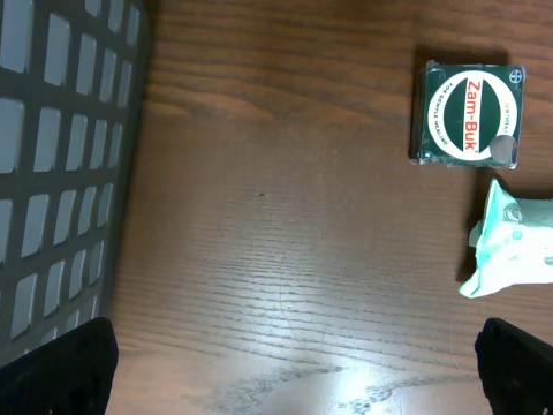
**When you look at this photo, can you tell me which of the two, point (31,186) or point (457,112), is positioned farther away from the camera that took it?**
Point (457,112)

**what is distance of point (361,216) to the camera**
26.6cm

**How much more remote from the camera is point (195,266) than point (95,93)?**
8.5cm

**Compute the norm of the vector from point (27,159) to point (361,216).**
19.8cm

**Determine the distance from point (195,266) to point (457,112).**
21.0cm

